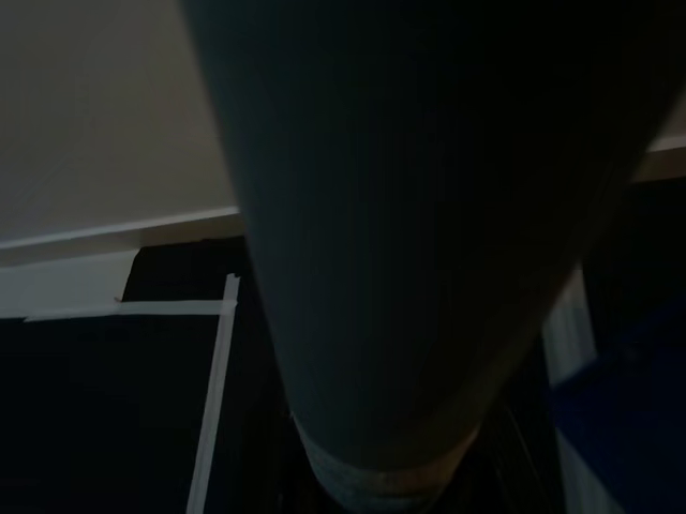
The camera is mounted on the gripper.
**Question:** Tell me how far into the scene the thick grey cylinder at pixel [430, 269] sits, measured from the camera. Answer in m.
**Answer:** ~0.045 metres

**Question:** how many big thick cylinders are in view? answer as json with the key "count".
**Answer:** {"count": 1}

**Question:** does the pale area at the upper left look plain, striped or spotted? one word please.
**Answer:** plain

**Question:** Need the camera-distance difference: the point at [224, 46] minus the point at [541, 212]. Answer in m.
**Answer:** ~0.024 metres

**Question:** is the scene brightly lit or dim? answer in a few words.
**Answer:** very dim

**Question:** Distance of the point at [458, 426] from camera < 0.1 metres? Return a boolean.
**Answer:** true

